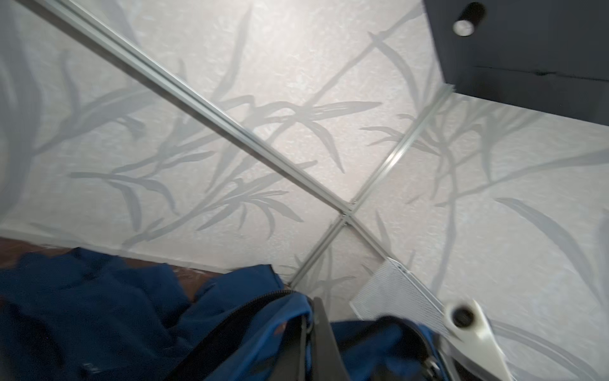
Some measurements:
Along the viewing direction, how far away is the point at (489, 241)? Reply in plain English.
I'd estimate 57.7 centimetres.
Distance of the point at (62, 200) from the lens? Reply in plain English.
It's 43.1 centimetres away.
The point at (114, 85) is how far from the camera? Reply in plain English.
Somewhere near 38.8 centimetres.
